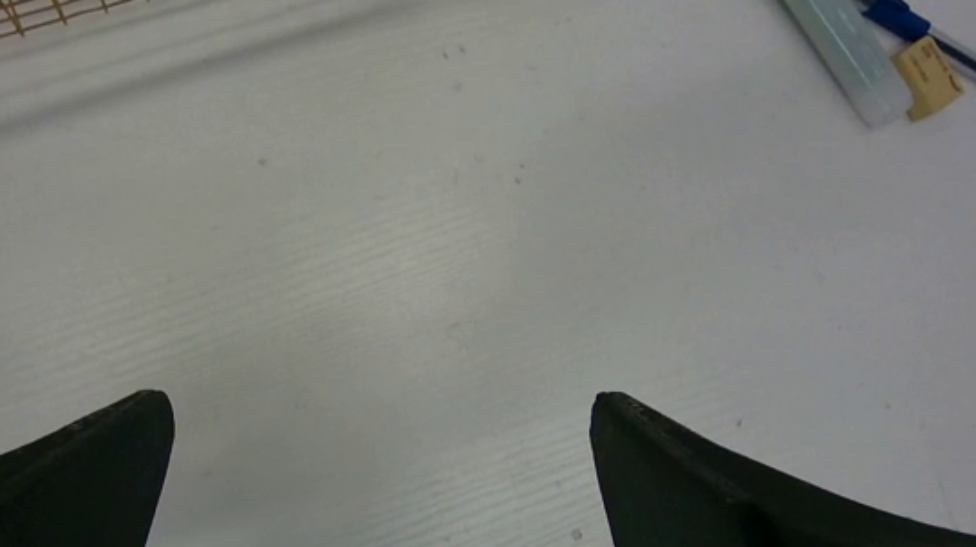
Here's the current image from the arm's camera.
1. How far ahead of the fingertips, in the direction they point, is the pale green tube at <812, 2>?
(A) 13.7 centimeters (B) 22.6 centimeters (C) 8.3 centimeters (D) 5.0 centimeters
B
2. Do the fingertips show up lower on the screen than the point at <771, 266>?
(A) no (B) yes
B
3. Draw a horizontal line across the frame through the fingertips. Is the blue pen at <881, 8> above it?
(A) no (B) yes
B
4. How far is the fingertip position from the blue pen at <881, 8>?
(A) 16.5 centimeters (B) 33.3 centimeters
B
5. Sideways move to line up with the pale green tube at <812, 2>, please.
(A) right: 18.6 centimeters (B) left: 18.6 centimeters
A
